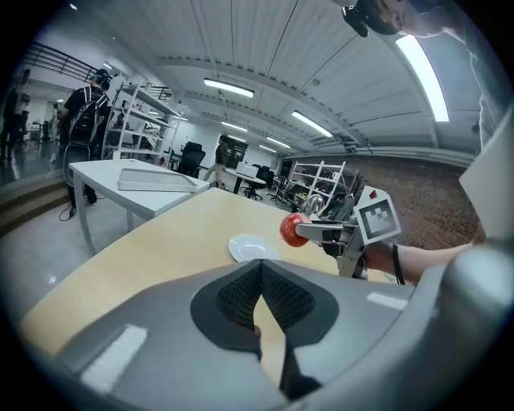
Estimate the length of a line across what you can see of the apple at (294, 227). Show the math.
Real size ≈ 7.9 cm
Opposite edges: (292, 246), (297, 212)
Size in pixels = sqrt((297 - 292)^2 + (246 - 212)^2) = 34 px
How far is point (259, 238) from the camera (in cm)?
39.6
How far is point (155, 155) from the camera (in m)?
3.092
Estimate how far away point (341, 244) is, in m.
0.188
